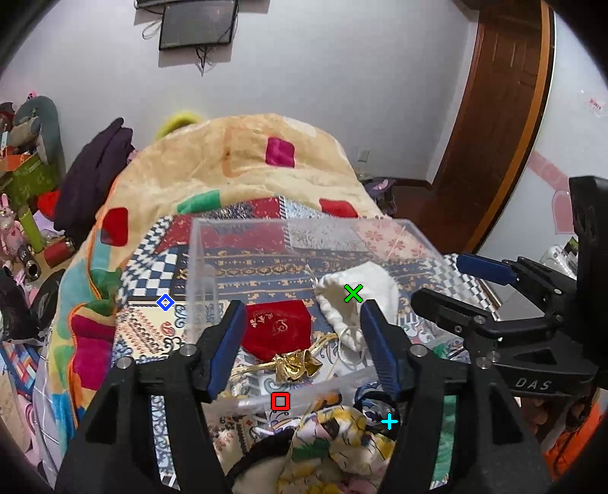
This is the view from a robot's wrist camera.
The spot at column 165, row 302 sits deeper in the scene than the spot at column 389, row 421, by 5.3 cm.
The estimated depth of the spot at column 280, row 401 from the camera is 10.2 cm.
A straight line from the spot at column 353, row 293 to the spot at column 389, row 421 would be 12.7 cm long.
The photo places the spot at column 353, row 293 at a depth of 20.3 cm.
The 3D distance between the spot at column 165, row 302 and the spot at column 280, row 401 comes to 16.7 cm.
